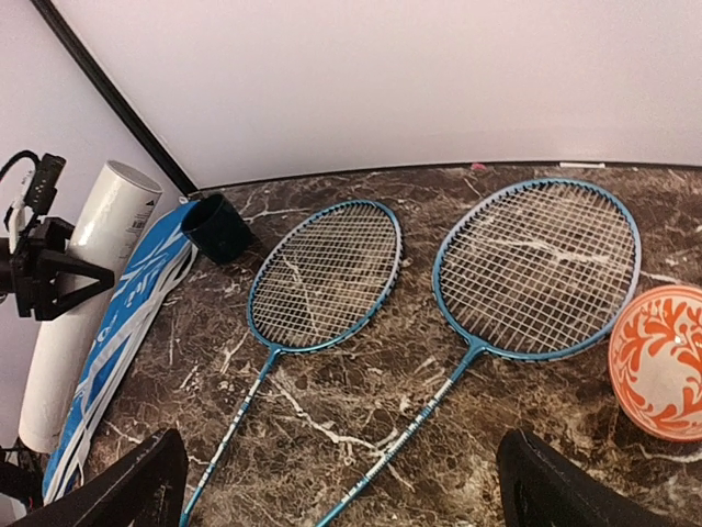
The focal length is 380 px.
I want to know how far the small dark cup at (x=217, y=227) is from the camera. Answer in cm. Roughly is fine. Reply in plain English.

The camera is 54 centimetres from the small dark cup at (x=217, y=227).

i need the depth for pixel (x=299, y=248)
Answer in cm. Roughly is fine. Reply in plain English.

About 52 centimetres from the camera.

How far does pixel (x=230, y=68) lie from the point of view of this shot, in cm? Roughly is fine. Reply in plain English.

Approximately 56 centimetres.

Checking: how far is pixel (x=169, y=376) from my camera right now, in cm? Roughly is fine. Reply in plain English.

Close to 47 centimetres.

Is pixel (x=328, y=266) further back in the scene than pixel (x=375, y=396)?

yes

How far into the scene is pixel (x=260, y=26), counting from the camera, in cm? Roughly is fine. Reply in plain English.

It's roughly 47 centimetres from the lens.

Pixel (x=466, y=234) — depth, in cm? Roughly is fine. Reply in plain English.

It's about 40 centimetres away.

